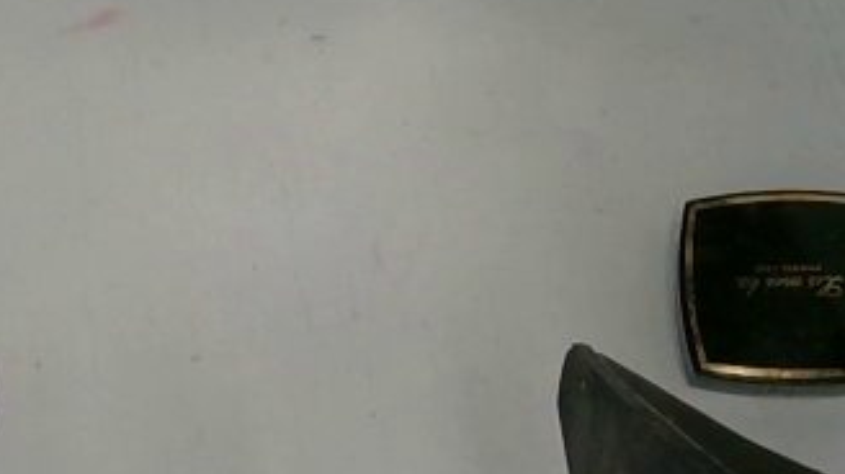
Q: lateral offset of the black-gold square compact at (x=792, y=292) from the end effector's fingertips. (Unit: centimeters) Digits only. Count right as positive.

15.9

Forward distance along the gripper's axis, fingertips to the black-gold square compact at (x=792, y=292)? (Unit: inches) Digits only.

4.6

